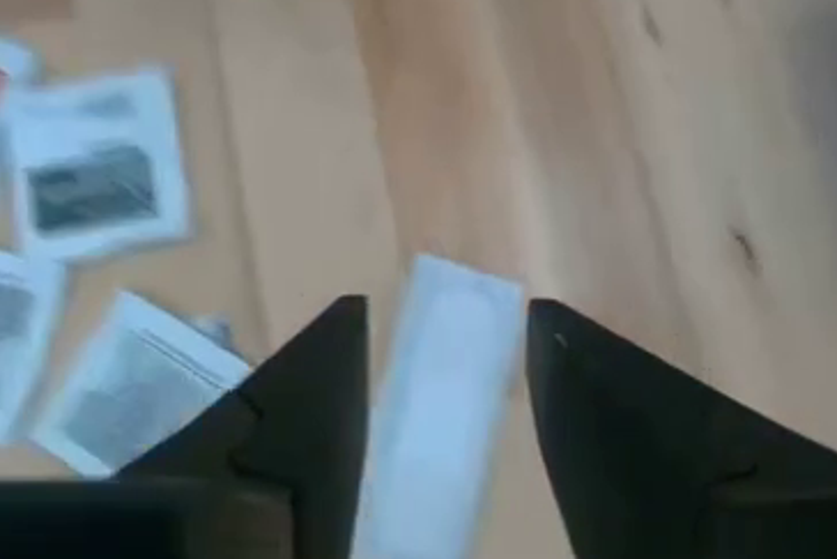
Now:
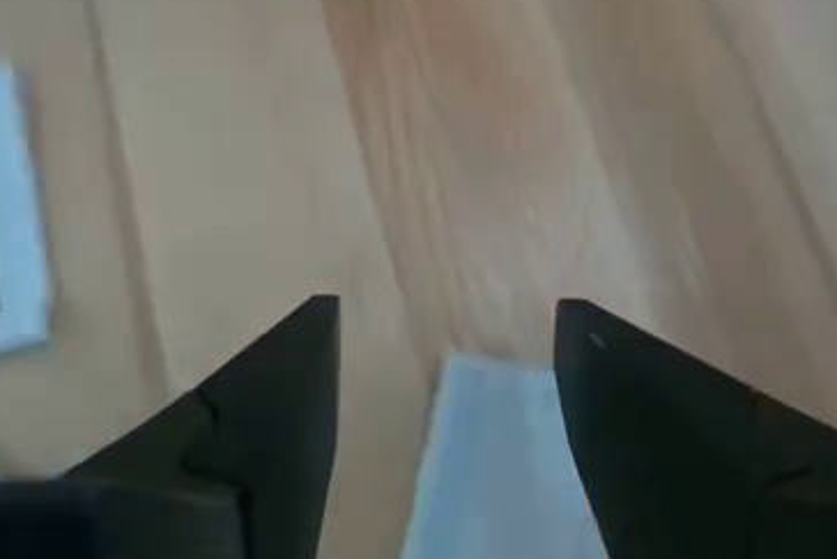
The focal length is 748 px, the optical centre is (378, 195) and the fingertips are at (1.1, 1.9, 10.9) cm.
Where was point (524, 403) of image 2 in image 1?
[463, 288]
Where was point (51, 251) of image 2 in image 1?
[191, 185]
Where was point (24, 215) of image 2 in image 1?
[174, 163]
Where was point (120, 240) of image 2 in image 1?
[232, 182]
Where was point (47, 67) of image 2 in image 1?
[187, 73]
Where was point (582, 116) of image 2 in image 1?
[516, 120]
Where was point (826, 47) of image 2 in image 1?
[676, 81]
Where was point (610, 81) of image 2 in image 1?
[536, 100]
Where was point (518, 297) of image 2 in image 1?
[464, 222]
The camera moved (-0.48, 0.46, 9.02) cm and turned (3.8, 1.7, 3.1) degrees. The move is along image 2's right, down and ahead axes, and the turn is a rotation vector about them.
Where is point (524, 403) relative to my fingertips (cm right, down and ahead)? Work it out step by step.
Same point in image 1: (463, 288)
Lens distortion: small
With the camera's turn undone = (463, 288) rotated by (-3.8, -1.7, -3.1) degrees = (448, 334)
Parallax in x = 448 - 524 = -76 px
Pixels from centre = 448 - 378 = 70 px
Depth = (focal length * move right - pixels from centre * move ahead) / parallax = (748 * (-0.48) - 70 * 9.02) / (-76) = (-359.04 - 631.4) / (-76) = -990.44 / (-76) = 13.0 cm
Right of the camera = (x - centre x) * depth / focal length = (524 - 378) * 13.0 / 748 = 2.5 cm
Down from the camera = (y - centre y) * depth / focal length = (403 - 195) * 13.0 / 748 = 3.6 cm
From the fingertips = (right, down, depth) - fingertips = (2.5, 3.6, 13.0) - (1.1, 1.9, 10.9) = (1.4, 1.7, 2.1) cm
Would the fingertips close on that exact spot? no
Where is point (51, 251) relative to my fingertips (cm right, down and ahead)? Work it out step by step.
Same point in image 1: (191, 185)
Lens distortion: small
With the camera's turn undone = (191, 185) rotated by (-3.8, -1.7, -3.1) degrees = (168, 246)
Parallax in x = 168 - 51 = 117 px
Pixels from centre = 168 - 378 = -210 px
Depth = (focal length * move right - pixels from centre * move ahead) / parallax = (748 * (-0.48) - (-210) * 9.02) / 117 = (-359.04 - (-1894.2)) / 117 = 1535.16 / 117 = 13.1 cm
Right of the camera = (x - centre x) * depth / focal length = (51 - 378) * 13.1 / 748 = -5.7 cm
Down from the camera = (y - centre y) * depth / focal length = (251 - 195) * 13.1 / 748 = 1.0 cm
From the fingertips = (right, down, depth) - fingertips = (-5.7, 1.0, 13.1) - (1.1, 1.9, 10.9) = (-6.8, -0.9, 2.2) cm
Would the fingertips close on that exact spot? no
